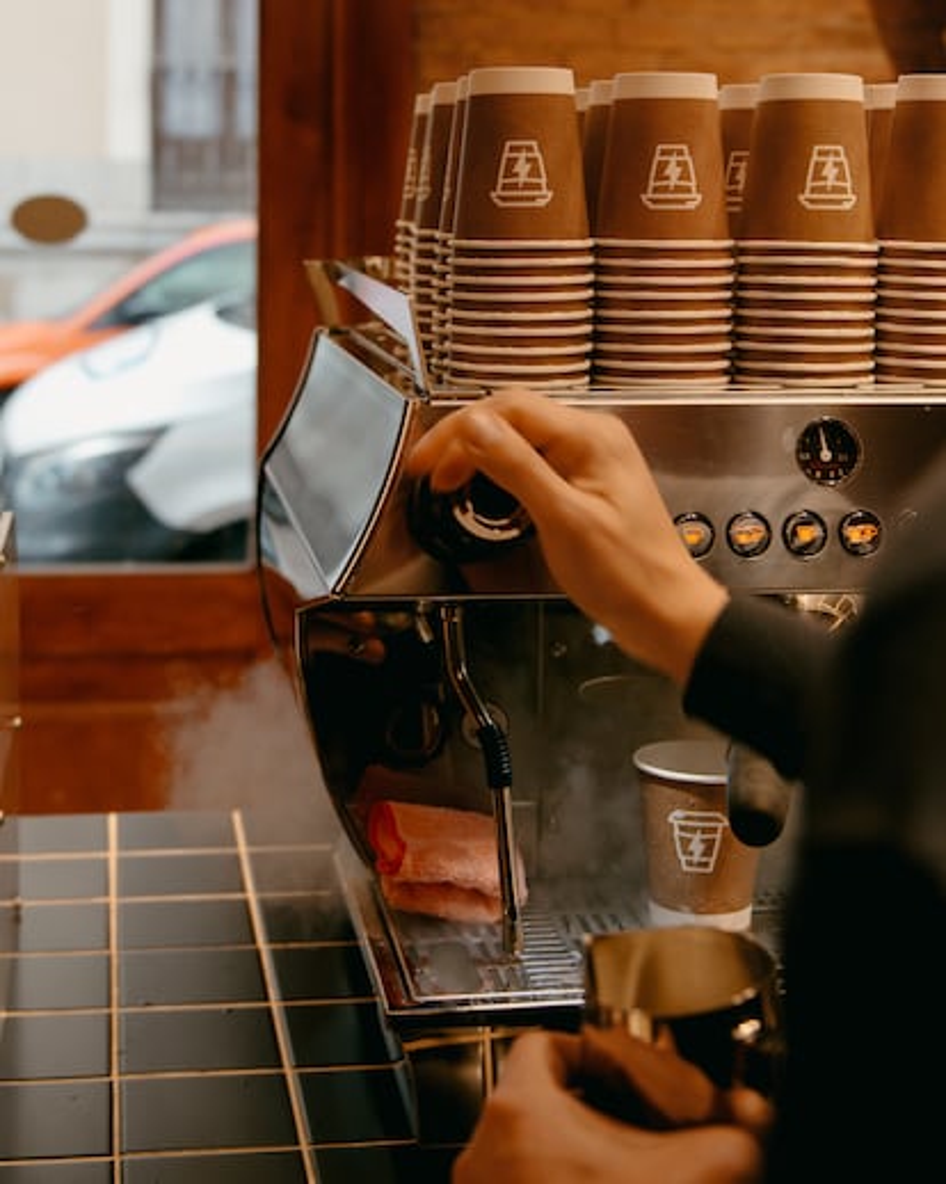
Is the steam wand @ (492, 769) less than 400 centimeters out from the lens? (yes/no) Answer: yes
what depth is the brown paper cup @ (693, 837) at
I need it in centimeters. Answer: 175.3 centimeters
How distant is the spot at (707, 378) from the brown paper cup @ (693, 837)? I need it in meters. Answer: 0.270 meters
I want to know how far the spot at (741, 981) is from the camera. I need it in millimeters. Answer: 1398 millimeters
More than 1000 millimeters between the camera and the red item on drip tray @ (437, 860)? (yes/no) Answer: yes
